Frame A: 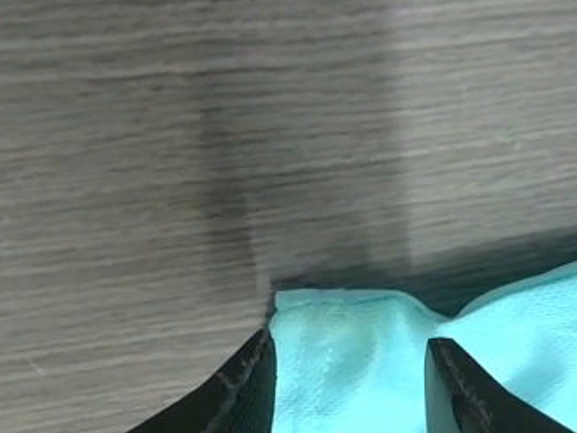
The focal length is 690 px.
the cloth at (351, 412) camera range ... 6.9 inches.
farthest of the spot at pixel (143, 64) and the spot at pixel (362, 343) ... The spot at pixel (362, 343).
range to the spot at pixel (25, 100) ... 5.5 inches.
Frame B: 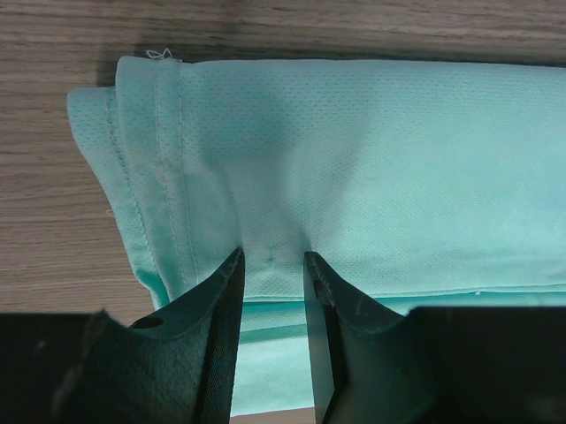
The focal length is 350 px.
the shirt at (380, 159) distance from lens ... 4.9 inches.
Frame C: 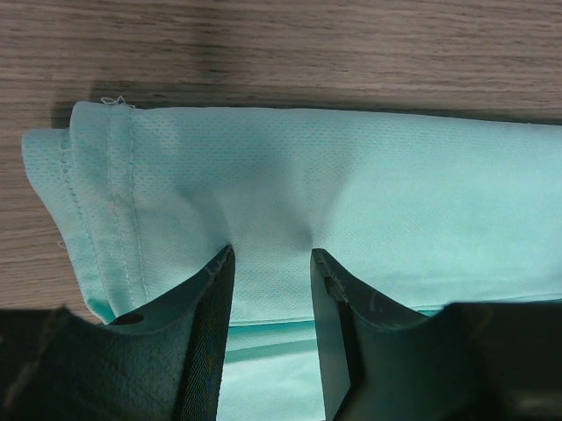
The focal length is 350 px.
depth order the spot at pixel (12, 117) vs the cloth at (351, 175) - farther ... The cloth at (351, 175).
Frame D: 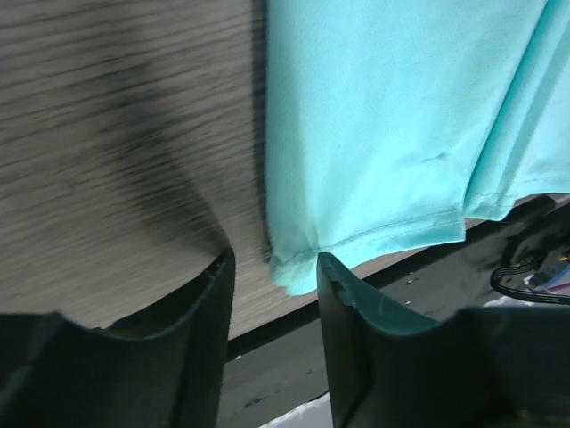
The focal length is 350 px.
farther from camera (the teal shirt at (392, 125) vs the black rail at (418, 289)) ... The black rail.
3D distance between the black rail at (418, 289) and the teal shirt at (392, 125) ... 5.8 inches.
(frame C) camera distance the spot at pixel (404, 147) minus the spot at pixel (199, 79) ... 1.0 inches.
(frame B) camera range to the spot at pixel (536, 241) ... 6.5 inches.
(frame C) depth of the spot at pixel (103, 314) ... 5.7 inches.
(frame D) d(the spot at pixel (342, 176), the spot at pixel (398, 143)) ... 1.2 inches.
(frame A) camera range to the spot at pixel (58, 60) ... 5.4 inches.
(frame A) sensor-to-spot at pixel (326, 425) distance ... 7.0 inches.
